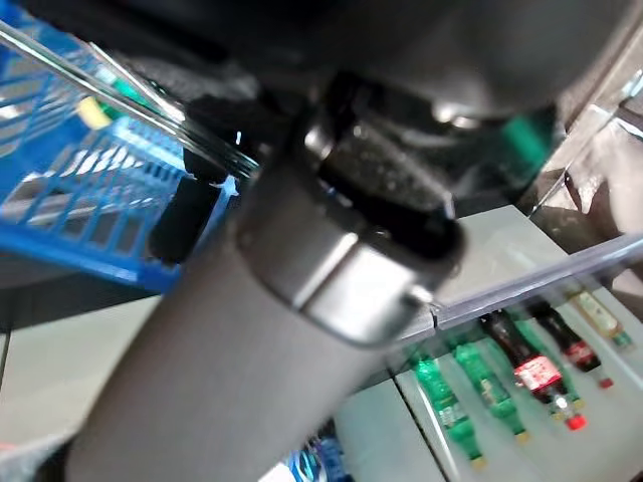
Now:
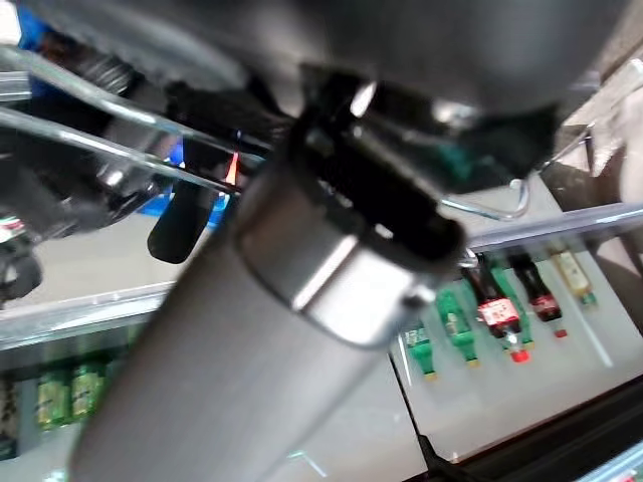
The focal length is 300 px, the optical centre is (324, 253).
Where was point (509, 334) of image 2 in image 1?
[557, 398]
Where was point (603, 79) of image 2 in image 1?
[567, 128]
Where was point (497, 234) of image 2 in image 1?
[511, 287]
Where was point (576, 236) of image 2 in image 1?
[589, 275]
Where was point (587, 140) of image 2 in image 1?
[566, 181]
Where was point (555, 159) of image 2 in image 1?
[541, 202]
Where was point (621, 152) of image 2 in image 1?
[604, 186]
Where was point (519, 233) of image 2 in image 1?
[533, 283]
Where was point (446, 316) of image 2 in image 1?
[479, 384]
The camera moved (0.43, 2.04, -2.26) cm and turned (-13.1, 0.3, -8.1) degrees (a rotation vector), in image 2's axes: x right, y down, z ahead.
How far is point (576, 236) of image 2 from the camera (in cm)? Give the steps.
In image 1: (589, 275)
Lens distortion: small
Without the rotation = (589, 275) rotated by (13.1, -0.3, 8.1) degrees = (584, 243)
Parallax in x = 584 - 576 = 8 px, too small to triangulate
Depth: about 71.0 cm
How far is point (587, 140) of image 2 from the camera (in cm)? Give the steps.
In image 1: (566, 181)
Lens distortion: small
Without the rotation = (566, 181) rotated by (13.1, -0.3, 8.1) degrees = (594, 142)
Parallax in x = 594 - 587 = 7 px, too small to triangulate
Depth: about 110.9 cm
